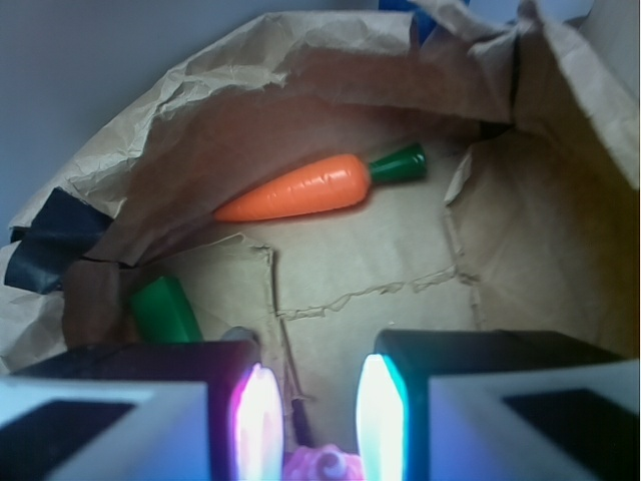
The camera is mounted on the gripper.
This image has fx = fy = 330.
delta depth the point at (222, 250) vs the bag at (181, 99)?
6.9 centimetres
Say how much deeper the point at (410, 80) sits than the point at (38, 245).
2.9 centimetres
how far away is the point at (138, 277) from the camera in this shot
21.6 centimetres
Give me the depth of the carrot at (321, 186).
19.1 centimetres
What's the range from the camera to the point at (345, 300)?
19.1 centimetres
